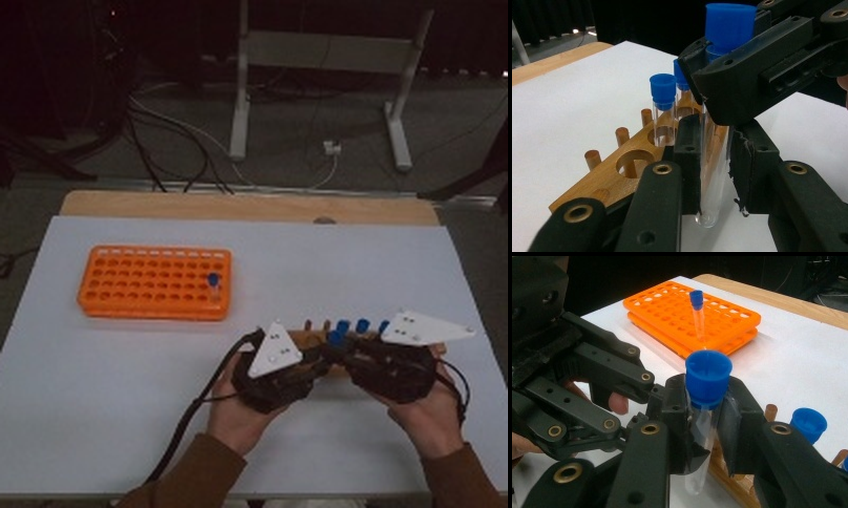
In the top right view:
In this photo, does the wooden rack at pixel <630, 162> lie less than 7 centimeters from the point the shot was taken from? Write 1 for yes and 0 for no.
0
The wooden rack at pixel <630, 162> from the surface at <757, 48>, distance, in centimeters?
About 11.3 centimeters
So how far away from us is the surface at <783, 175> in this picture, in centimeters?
About 6.6 centimeters
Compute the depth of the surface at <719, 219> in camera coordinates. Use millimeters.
About 202 millimeters
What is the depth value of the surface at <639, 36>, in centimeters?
About 136.5 centimeters
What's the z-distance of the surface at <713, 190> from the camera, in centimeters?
About 9.8 centimeters
